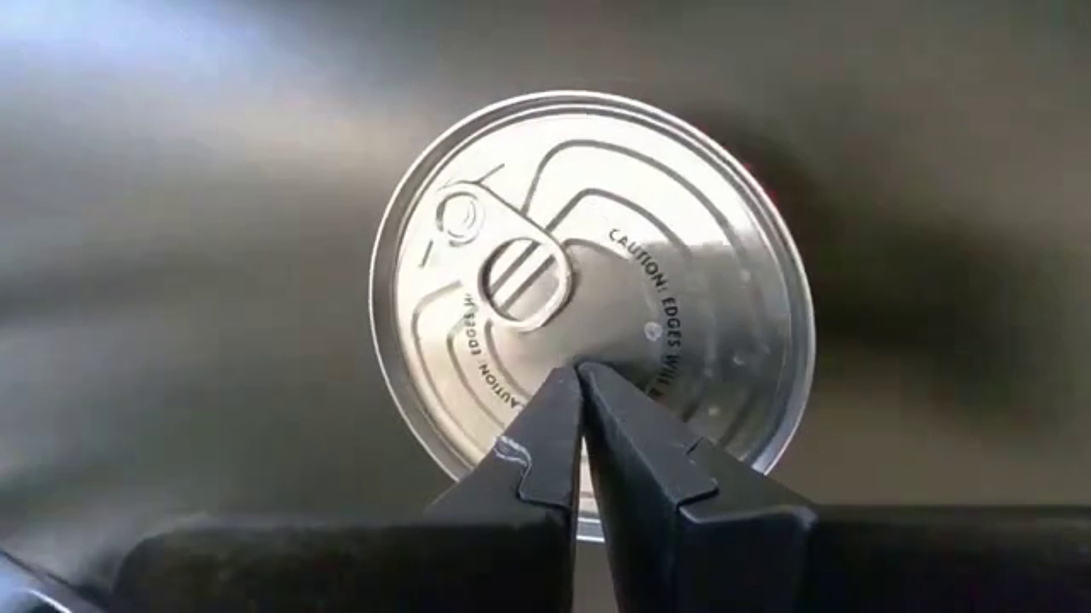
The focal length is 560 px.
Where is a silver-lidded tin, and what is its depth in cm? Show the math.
Location: (585, 240)
Edges: (372, 288), (805, 278)
Apparent size = sqrt((805 - 372)**2 + (288 - 278)**2) = 433 px
Actual size ~ 8.0 cm
Distance = focal length * actual size / apparent size = 560 * 8.0 / 433 = 10.3 cm
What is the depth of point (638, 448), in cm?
7.3
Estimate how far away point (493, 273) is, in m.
0.105
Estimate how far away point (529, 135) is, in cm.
9.8
